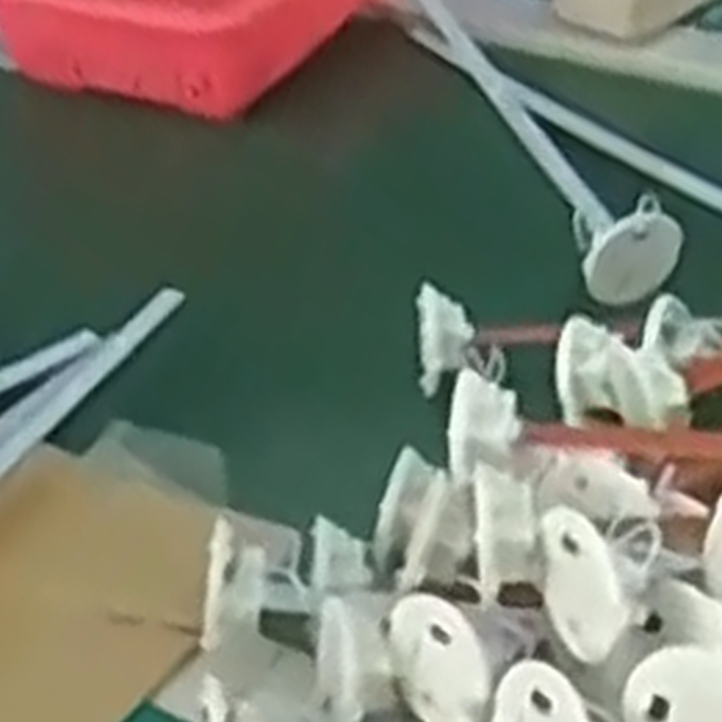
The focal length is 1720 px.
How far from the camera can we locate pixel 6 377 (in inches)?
24.98

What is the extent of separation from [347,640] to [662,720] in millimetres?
99

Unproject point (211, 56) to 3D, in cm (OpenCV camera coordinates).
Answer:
(-6.9, -14.0, 80.0)

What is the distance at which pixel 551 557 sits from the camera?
1.420 ft

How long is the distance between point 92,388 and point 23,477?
0.194 feet

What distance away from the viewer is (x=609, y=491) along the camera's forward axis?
45.7cm

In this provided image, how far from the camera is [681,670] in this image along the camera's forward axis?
1.297ft

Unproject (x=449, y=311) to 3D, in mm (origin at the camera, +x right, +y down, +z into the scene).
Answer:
(31, -17, 610)

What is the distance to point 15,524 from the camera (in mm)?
560

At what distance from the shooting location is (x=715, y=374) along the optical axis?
560 mm

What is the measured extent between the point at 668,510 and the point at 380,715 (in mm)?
95

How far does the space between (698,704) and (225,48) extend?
1.578ft

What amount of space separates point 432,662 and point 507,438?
0.238 ft

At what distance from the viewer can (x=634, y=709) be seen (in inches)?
15.84

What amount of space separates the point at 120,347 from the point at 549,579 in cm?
25.6

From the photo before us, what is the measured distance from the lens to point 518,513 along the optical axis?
17.42 inches

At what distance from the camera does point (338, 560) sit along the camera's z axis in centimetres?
50.2

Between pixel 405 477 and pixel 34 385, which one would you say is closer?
pixel 405 477

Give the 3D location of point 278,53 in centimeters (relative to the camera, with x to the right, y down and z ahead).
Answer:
(-4.0, -14.9, 84.1)
